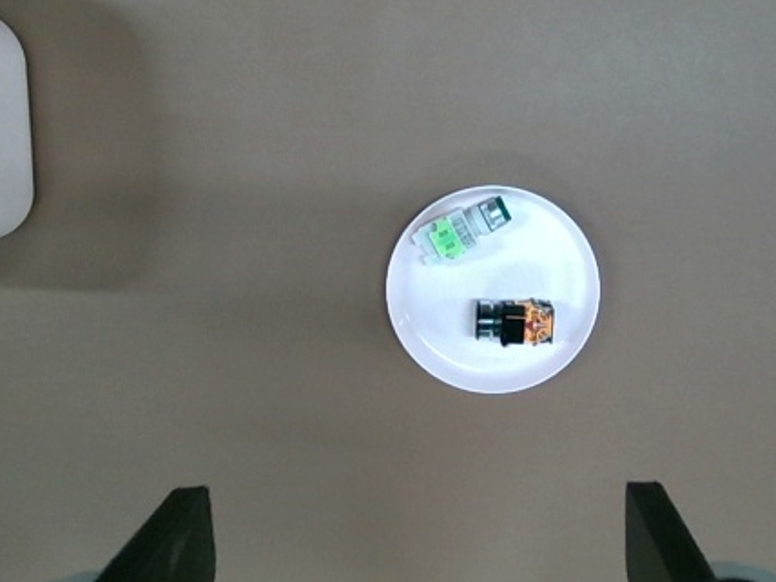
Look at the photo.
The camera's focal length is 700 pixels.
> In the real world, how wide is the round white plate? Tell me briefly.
My estimate is 0.184 meters.
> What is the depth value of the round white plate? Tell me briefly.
The depth is 0.614 meters.
